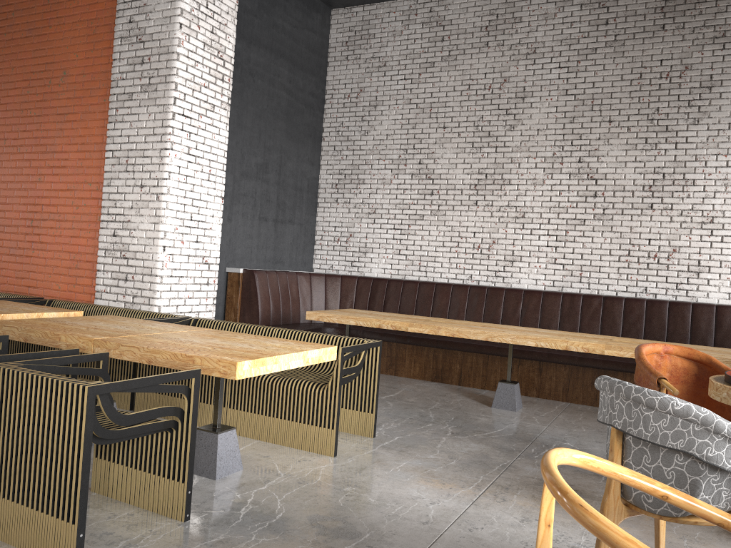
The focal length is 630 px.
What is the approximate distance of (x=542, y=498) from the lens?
1.31 metres

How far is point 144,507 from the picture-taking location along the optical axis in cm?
311

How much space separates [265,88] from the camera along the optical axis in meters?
7.95

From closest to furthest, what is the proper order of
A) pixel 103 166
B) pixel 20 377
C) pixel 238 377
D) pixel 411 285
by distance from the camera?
1. pixel 20 377
2. pixel 238 377
3. pixel 103 166
4. pixel 411 285

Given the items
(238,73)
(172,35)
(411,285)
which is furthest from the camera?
(411,285)

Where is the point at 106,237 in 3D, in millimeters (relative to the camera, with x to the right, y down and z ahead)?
(-2513, -231, 6130)

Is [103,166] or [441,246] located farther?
[441,246]

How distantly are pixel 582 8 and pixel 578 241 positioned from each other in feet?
9.28

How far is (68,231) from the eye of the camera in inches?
252

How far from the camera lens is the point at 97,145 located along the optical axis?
6275 mm

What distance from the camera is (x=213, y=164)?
6.35 meters

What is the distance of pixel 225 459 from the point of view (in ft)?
12.0

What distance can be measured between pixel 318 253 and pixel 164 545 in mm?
6594

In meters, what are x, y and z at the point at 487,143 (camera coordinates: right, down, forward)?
(1.57, -1.51, 8.14)

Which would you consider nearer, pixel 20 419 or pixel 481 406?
pixel 20 419

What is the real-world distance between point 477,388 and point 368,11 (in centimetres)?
546

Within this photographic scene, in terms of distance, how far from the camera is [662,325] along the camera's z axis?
263 inches

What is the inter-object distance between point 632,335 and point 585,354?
1.82ft

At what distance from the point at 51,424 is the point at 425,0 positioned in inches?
301

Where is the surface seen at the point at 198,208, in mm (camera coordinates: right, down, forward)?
(-1633, -513, 6202)

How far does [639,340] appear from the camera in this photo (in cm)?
603

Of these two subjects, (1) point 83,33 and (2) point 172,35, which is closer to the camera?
(2) point 172,35

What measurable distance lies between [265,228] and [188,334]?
13.7 feet
